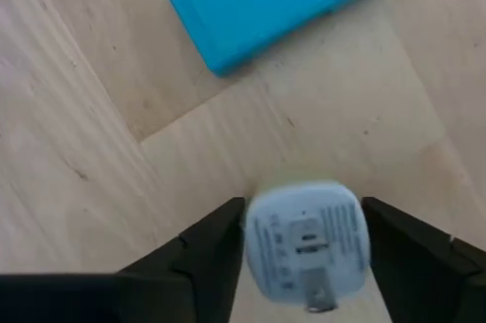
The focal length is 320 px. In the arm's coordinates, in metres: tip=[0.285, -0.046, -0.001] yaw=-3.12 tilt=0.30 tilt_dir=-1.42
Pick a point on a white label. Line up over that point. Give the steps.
White label: pixel (307, 250)
Spot straight below the gripper: (303, 209)
Offset right in the picture ≈ -0.001 m
Offset up in the picture ≈ -0.003 m
Picture right, in the arm's axes = (cos(yaw), sin(yaw)) = (cos(-3.12), sin(-3.12)) = (-1.000, -0.022)
Picture up, in the arm's axes = (-sin(yaw), cos(yaw)) = (0.022, -1.000)
Move = offset right × picture right + offset up × picture up = -0.001 × (-1.000, -0.022) + (-0.003) × (0.022, -1.000) = (0.001, 0.003) m
Target = tip + move = (0.285, -0.046) + (0.001, 0.003) = (0.286, -0.043) m
Distance to move = √(0.001² + 0.003²) = 0.003 m
Lined up before moving (within 0.02 m)? 0.003 < 0.02, so yes
